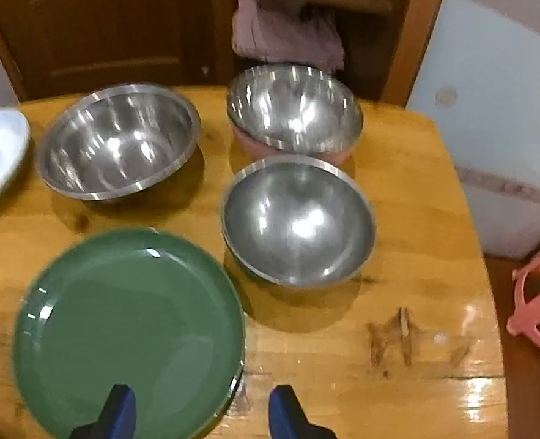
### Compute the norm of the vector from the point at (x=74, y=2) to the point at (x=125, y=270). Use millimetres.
1256

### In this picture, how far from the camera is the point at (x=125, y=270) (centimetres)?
27.3

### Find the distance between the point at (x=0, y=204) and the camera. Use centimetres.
31.8

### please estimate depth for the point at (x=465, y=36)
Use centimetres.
57.1

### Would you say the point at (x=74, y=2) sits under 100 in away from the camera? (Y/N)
Y

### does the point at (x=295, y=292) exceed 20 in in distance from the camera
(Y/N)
N

